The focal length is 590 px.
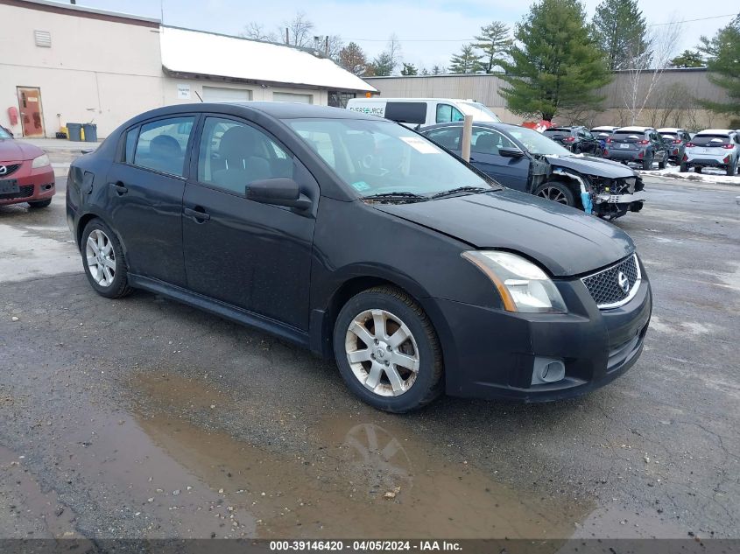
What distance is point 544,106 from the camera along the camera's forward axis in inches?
1636

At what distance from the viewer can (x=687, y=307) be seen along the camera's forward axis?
5555 mm

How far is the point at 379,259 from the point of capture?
3.18 m

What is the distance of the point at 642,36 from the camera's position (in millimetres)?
47781

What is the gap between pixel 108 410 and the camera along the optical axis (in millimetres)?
3336

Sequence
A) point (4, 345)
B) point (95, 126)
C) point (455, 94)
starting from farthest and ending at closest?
point (455, 94)
point (95, 126)
point (4, 345)

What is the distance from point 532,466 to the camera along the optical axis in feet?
9.67

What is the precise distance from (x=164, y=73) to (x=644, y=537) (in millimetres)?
31049

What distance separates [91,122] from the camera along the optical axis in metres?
27.2

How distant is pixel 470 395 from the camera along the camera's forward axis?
3068 mm

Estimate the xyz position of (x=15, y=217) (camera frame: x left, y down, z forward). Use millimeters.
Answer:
(5204, -874, 8680)

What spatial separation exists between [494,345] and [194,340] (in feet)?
7.79

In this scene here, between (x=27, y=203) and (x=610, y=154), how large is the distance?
19023 millimetres

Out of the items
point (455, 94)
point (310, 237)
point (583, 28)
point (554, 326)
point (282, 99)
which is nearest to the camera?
point (554, 326)

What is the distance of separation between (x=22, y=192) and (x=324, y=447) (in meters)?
7.56

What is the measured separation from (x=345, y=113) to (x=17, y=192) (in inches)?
248

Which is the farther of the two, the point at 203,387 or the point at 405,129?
the point at 405,129

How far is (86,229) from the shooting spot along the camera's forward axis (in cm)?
511

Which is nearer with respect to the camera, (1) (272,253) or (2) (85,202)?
(1) (272,253)

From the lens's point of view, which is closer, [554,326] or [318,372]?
[554,326]

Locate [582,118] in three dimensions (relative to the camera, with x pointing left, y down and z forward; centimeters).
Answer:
(-1645, -1225, 4572)

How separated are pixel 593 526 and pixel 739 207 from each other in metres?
12.9

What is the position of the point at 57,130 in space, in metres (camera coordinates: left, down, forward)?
(13.94, -6.52, 26.38)
